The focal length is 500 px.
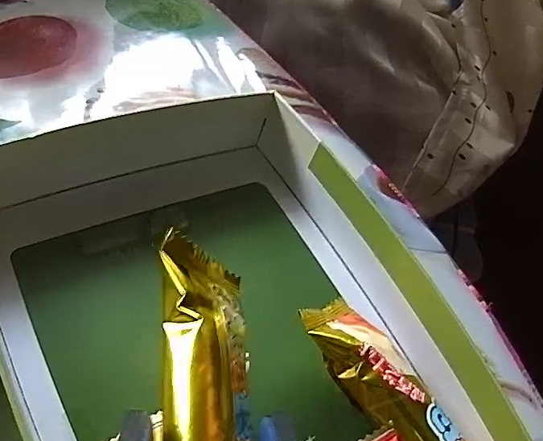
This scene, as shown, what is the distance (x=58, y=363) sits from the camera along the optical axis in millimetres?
153

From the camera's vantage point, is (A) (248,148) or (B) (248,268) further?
(A) (248,148)

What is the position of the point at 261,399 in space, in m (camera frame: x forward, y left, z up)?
(0.166, 0.003, -0.062)

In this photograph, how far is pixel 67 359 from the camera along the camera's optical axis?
15.5cm

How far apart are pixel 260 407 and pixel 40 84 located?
0.210 metres

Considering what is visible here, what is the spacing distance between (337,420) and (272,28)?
0.479 m

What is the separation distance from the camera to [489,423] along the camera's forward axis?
16.3 centimetres

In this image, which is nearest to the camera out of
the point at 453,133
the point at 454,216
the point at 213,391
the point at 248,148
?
the point at 213,391

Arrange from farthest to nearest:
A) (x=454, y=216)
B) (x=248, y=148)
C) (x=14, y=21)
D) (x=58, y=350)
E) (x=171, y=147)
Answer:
(x=454, y=216) → (x=14, y=21) → (x=248, y=148) → (x=171, y=147) → (x=58, y=350)

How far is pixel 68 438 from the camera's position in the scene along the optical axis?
137 millimetres

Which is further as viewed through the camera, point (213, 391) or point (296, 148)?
point (296, 148)

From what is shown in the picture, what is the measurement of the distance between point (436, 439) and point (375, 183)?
5.85 inches

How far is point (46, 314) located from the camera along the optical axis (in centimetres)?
16.2

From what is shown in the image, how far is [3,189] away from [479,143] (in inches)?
20.09

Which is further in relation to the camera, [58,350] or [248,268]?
[248,268]

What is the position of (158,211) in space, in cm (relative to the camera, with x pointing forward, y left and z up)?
(20.7, 4.8, 0.4)

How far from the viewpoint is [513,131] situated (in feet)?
1.743

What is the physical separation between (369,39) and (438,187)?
0.182 meters

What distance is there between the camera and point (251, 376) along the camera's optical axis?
171mm

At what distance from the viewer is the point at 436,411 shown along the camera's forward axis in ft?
0.510

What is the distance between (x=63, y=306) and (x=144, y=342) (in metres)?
0.033

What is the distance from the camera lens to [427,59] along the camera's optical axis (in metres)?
0.543

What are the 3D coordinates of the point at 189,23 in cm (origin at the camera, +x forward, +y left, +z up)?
(33.1, 5.4, 14.2)
